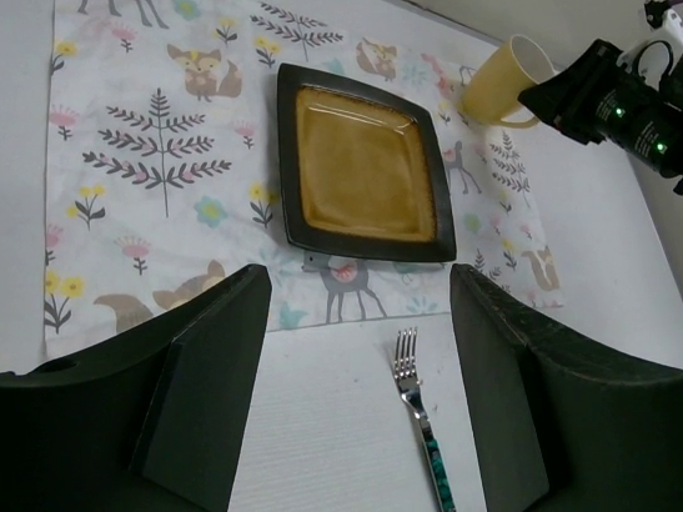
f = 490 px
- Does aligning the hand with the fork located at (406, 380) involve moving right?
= yes
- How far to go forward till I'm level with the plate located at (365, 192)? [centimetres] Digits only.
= 25.1
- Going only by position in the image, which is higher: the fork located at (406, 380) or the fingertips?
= the fingertips
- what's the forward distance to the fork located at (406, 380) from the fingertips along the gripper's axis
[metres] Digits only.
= 0.083
